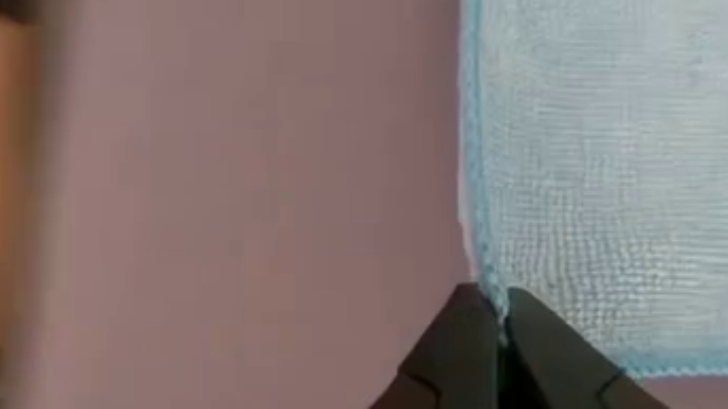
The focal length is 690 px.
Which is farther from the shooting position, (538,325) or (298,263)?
(298,263)

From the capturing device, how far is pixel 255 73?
241 millimetres

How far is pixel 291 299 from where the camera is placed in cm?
24.0

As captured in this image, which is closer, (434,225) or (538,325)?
(538,325)

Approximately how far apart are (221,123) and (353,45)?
0.184 feet

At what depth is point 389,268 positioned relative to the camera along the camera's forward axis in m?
0.227

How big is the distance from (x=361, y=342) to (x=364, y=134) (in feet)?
0.228

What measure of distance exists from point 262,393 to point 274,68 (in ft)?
0.373

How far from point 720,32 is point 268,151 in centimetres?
14.6

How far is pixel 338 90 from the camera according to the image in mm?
230

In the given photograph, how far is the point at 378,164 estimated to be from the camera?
22.6 cm

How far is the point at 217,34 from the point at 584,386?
20.7 centimetres

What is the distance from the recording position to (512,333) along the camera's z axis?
85 millimetres

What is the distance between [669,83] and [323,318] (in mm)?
133

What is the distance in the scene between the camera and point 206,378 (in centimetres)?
25.5

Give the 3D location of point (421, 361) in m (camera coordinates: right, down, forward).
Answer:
(0.007, 0.018, 0.077)

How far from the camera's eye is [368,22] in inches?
8.84

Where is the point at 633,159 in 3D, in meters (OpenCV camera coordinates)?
(0.073, -0.012, 0.181)

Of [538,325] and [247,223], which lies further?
[247,223]

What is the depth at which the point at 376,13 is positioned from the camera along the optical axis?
0.223 m

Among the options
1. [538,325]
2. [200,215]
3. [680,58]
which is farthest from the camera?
[200,215]

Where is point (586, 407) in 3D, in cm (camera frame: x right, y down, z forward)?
(2.2, 2.0, 6.5)

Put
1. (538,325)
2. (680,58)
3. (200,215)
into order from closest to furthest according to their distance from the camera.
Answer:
(538,325)
(680,58)
(200,215)
